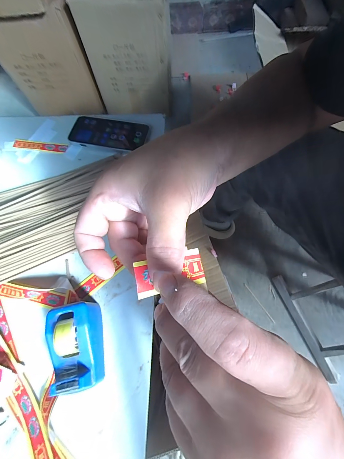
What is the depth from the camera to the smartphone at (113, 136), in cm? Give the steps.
Edges: (71, 128), (146, 139)
Real size across the line of sight ≈ 15.7 cm
Size in the image = sqrt((146 - 71)^2 + (139 - 128)^2) = 76 px
Focal length ≈ 210 px
Distance from the camera = focal length * real size / size in the image = 210 * 15.7 / 76 = 43.4 cm
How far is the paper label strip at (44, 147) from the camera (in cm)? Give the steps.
Edges: (13, 143), (67, 149)
Real size across the line of sight ≈ 11.5 cm
Size in the image = sqrt((67 - 13)^2 + (149 - 143)^2) = 54 px
Distance from the camera = focal length * real size / size in the image = 210 * 11.5 / 54 = 44.7 cm
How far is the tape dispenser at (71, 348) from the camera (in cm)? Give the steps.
Edges: (71, 304), (78, 392)
Real size across the line of sight ≈ 11.3 cm
Size in the image = sqrt((78 - 71)^2 + (392 - 304)^2) = 88 px
Distance from the camera = focal length * real size / size in the image = 210 * 11.3 / 88 = 27.0 cm
